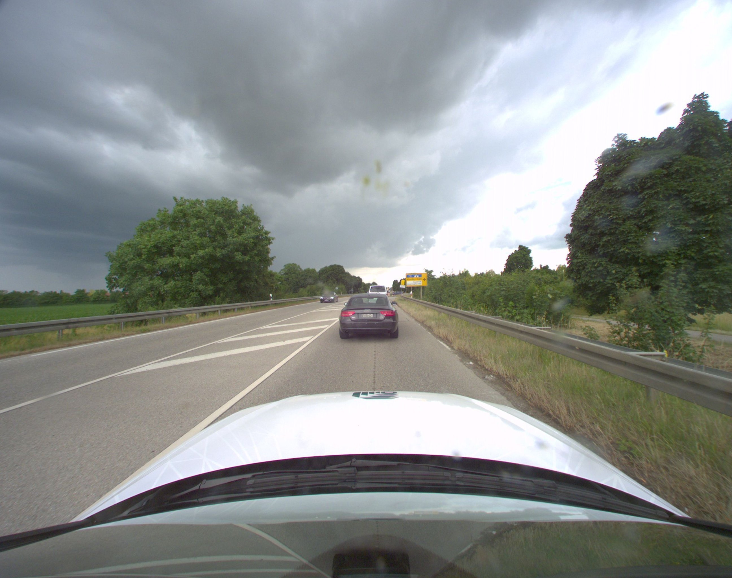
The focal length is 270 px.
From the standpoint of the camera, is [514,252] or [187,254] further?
[514,252]

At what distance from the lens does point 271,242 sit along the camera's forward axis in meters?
25.5

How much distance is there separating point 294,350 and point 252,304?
15408 millimetres

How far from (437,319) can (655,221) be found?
7363 mm

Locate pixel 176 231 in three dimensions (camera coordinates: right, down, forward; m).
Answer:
(-15.60, -4.41, 21.89)

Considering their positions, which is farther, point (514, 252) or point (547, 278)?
point (514, 252)

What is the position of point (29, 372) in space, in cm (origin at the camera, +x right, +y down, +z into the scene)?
(-660, 163, 529)

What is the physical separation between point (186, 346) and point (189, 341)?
918 mm

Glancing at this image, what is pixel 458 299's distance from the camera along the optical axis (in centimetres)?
1700

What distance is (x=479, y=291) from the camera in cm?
3460

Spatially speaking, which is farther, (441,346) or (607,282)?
(607,282)

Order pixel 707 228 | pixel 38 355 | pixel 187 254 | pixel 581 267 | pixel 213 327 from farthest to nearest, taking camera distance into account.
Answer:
pixel 187 254
pixel 213 327
pixel 581 267
pixel 707 228
pixel 38 355

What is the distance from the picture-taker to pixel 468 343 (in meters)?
6.68

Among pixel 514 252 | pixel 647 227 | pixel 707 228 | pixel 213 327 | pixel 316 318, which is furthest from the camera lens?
pixel 514 252

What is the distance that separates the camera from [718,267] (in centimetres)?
733

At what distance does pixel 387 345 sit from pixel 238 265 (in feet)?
60.7

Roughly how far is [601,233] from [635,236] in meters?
0.97

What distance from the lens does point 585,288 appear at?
10613 millimetres

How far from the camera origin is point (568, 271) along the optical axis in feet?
35.1

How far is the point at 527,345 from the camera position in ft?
18.8

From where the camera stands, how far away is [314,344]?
758 cm

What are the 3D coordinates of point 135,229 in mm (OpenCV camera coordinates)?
(-18535, -4476, 21561)

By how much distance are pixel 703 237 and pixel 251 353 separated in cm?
1239
